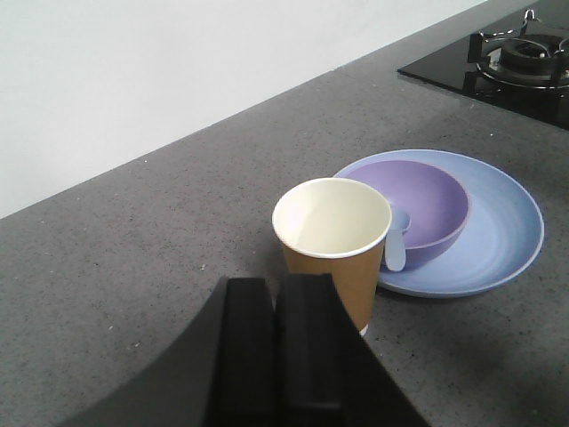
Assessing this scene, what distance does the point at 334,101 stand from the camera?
733mm

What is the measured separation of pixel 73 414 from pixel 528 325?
15.20 inches

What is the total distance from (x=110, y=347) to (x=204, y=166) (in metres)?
0.291

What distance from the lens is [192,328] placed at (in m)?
0.092

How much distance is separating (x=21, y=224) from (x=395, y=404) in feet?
2.037

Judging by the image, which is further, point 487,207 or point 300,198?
point 487,207

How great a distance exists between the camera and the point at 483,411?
0.325 m

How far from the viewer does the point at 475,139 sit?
599mm

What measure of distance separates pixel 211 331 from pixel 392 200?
0.431m

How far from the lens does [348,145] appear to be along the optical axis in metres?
0.625

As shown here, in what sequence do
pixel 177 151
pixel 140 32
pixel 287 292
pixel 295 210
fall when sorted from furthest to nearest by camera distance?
pixel 177 151 → pixel 140 32 → pixel 295 210 → pixel 287 292

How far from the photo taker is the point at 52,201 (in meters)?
0.614

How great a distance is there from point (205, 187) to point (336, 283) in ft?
1.021

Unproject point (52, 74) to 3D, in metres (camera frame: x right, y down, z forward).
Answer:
(-0.280, -0.153, 0.552)

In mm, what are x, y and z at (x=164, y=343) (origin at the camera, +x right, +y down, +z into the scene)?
(-103, 135, 406)

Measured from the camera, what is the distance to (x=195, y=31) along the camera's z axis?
0.639 m

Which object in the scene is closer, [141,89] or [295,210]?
[295,210]

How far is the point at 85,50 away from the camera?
563 millimetres

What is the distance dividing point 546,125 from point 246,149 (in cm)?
41.6

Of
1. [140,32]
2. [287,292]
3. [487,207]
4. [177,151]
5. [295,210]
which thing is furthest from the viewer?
[177,151]

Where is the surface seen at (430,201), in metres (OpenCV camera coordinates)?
(0.167, 0.006, 0.474)

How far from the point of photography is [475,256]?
1.420ft

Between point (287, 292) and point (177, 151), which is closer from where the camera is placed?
point (287, 292)
